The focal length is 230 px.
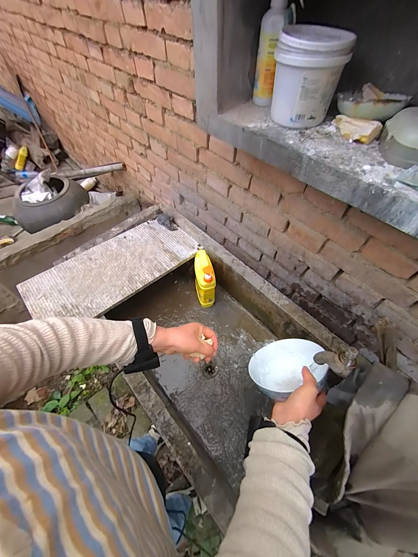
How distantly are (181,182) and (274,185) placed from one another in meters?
0.479

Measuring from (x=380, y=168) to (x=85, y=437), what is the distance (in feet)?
1.986

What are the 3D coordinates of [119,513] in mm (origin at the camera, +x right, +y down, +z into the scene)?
(-89, 234, 227)

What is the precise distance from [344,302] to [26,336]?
0.753 m

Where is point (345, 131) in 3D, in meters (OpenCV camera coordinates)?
(0.256, -0.277, 0.429)

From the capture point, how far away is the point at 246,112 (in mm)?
515

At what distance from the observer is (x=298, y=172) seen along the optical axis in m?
0.438

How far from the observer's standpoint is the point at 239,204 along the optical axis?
2.596 ft

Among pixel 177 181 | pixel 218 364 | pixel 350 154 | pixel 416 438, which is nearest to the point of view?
pixel 416 438

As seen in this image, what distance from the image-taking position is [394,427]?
316 mm

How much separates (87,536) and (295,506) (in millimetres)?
226

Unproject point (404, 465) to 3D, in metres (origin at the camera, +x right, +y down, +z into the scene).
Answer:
(0.259, 0.248, 0.303)

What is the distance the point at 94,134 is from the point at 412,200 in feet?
5.482

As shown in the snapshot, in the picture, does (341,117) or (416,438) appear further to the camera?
(341,117)

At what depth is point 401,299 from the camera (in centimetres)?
55.9

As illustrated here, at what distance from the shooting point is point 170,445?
534 millimetres

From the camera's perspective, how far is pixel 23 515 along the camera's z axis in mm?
174

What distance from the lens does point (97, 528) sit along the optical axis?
0.199 meters

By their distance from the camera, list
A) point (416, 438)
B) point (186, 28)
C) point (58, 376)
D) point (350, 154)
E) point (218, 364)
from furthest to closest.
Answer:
point (58, 376) > point (218, 364) > point (186, 28) > point (350, 154) > point (416, 438)

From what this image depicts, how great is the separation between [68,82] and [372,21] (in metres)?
1.573

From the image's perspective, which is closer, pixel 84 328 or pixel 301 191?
pixel 84 328

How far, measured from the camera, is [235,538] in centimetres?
25.1

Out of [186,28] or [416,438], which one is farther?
[186,28]
